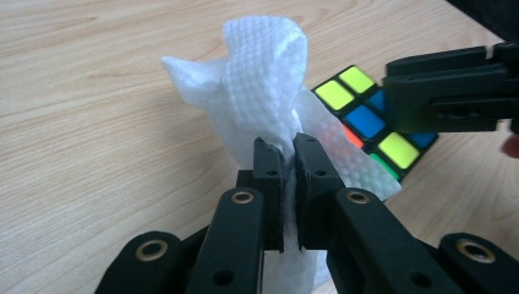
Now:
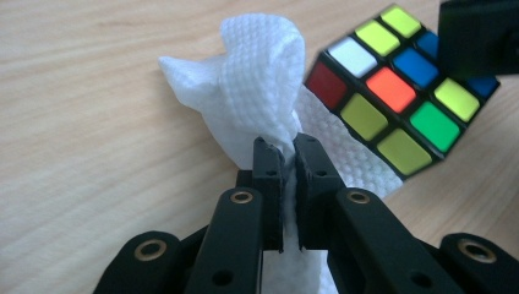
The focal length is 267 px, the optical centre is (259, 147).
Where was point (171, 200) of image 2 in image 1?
hidden
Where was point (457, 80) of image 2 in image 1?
[400, 133]
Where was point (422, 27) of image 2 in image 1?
[375, 84]
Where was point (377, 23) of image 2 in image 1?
[335, 82]
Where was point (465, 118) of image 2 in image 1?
[404, 166]
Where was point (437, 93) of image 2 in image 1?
[381, 144]
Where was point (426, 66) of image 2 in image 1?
[375, 120]
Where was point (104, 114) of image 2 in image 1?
[94, 162]
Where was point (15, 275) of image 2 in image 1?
out of view
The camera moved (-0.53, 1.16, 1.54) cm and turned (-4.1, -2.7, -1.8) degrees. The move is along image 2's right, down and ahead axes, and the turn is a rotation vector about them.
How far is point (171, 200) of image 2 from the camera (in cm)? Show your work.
In image 1: hidden, so can't triangulate
Estimated depth ~ 11.9 cm
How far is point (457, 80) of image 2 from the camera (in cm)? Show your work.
In image 1: (400, 133)
Lens distortion: small
Corrected for the turn = (400, 133) rotated by (4.1, 2.7, 1.8) degrees = (418, 118)
Parallax in x = 418 - 457 = -39 px
Pixels from centre = 418 - 259 = 159 px
Depth = (focal length * move right - pixels from centre * move ahead) / parallax = (267 * (-0.53) - 159 * 1.54) / (-39) = (-141.51 - 244.86) / (-39) = -386.37 / (-39) = 9.9 cm
